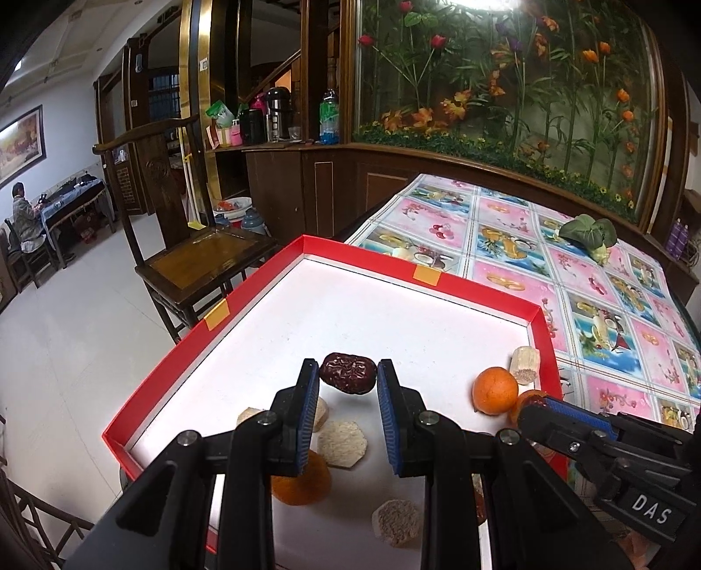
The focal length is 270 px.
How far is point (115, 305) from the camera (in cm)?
130.3
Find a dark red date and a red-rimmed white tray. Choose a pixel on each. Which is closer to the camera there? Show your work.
Dark red date: pixel (348, 374), depth ~ 11.6 cm
Red-rimmed white tray: pixel (259, 281), depth ~ 22.5 cm
Comparison: 11.6 < 22.5
Closer: dark red date
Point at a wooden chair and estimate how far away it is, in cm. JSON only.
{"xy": [184, 246], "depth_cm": 90.1}
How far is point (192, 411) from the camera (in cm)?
14.2
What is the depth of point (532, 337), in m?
0.210
